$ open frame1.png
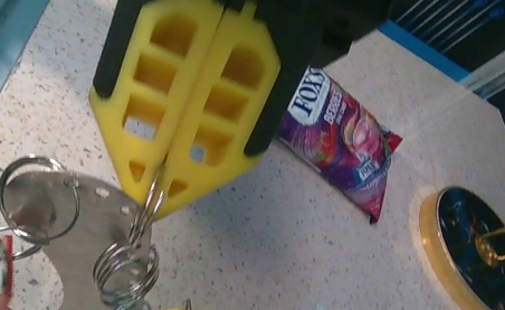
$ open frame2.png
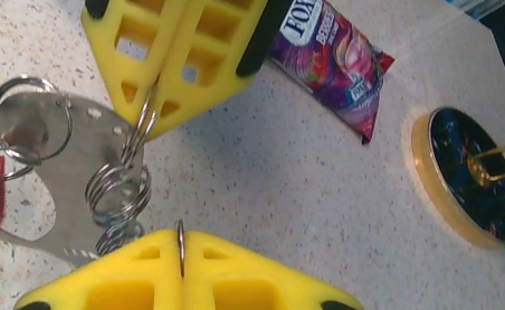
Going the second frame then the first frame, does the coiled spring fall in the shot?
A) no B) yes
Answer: B)
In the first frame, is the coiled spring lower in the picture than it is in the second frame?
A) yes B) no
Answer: A)
